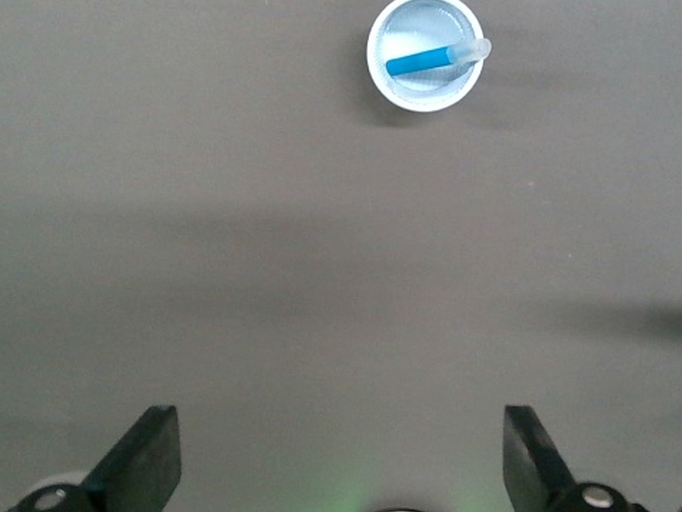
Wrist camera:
If I'm looking through this camera, how far away is the spot at pixel 296,361? Answer: 64.1 cm.
Tell me if the spot at pixel 609,96 is beyond 30 cm from the camera. Write 1 for yes and 0 for no. Answer: 1
Looking at this photo, would you say the spot at pixel 462,117 is nearer to the camera than the spot at pixel 329,384? Write 1 for yes and 0 for no. Answer: 1
